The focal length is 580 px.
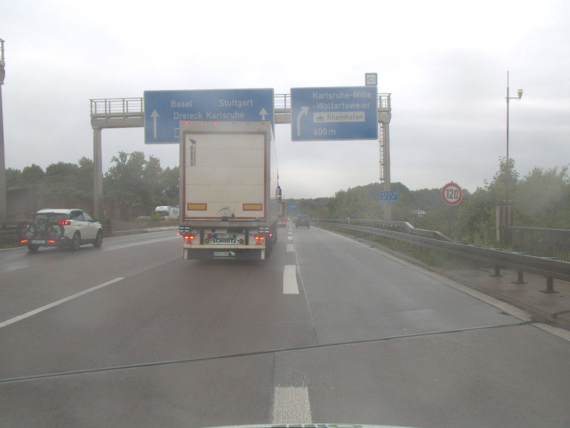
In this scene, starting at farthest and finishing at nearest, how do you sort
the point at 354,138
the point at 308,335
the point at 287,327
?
the point at 354,138 > the point at 287,327 > the point at 308,335

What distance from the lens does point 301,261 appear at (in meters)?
18.0

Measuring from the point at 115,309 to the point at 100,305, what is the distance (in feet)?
1.95

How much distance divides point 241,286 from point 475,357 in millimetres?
6430

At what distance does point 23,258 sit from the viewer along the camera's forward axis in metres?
19.2

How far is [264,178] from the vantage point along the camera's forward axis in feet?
50.6

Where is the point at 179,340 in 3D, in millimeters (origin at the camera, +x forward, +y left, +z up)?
(6856, 1251, -1434)

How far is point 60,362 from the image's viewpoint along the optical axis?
576 cm

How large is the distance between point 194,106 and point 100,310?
106ft

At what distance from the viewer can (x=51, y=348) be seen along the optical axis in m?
6.36

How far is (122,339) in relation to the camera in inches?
271

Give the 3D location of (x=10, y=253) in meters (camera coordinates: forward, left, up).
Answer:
(19.23, 9.15, -1.26)

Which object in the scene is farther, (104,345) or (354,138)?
(354,138)

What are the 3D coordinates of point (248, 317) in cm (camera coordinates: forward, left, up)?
(831, 53, -142)

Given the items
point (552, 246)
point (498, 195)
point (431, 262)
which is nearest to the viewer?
point (552, 246)

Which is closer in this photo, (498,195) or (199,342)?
(199,342)

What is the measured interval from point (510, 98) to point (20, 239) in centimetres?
1647

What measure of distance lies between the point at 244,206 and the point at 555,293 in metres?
7.92

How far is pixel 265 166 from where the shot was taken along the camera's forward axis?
15356 millimetres

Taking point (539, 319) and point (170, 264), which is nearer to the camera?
point (539, 319)

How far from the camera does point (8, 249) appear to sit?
919 inches

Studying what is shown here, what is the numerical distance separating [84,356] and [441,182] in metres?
15.9

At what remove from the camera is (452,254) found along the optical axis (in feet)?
56.1
